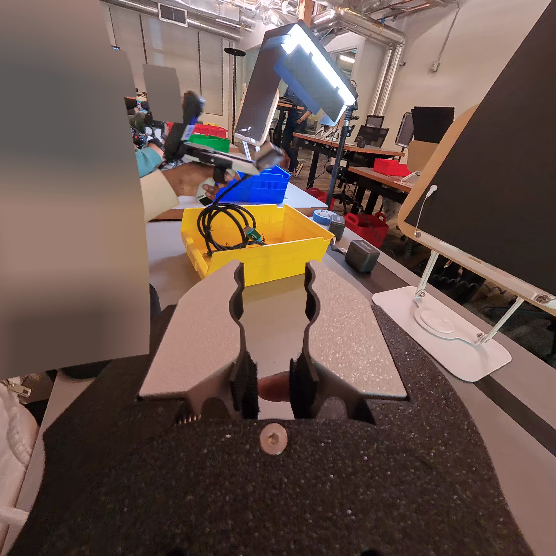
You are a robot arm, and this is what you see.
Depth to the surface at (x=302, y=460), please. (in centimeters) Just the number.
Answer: 4.7
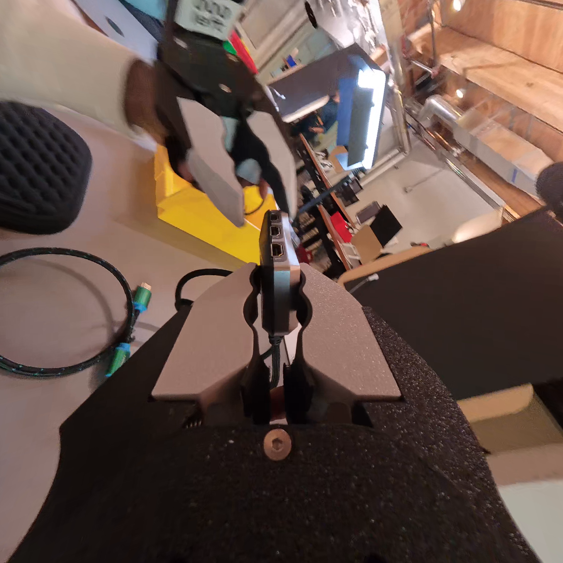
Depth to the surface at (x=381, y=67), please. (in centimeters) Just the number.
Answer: 469.6
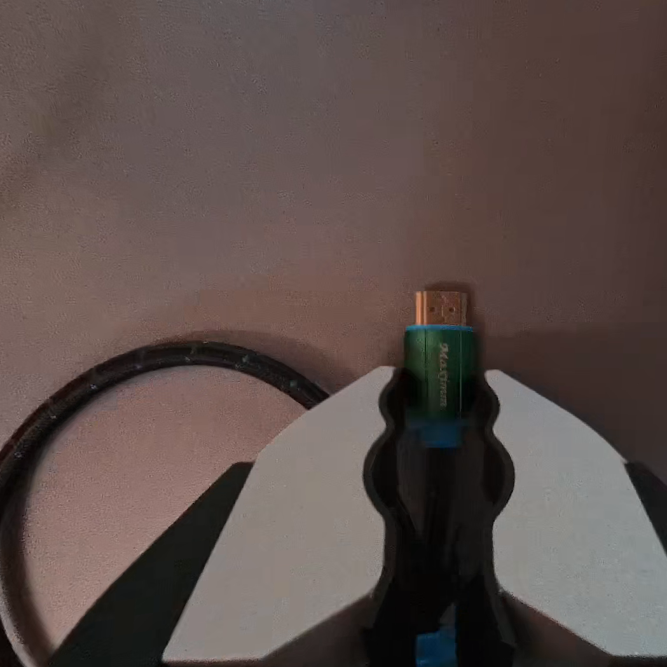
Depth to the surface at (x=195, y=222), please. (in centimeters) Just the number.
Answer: 16.1
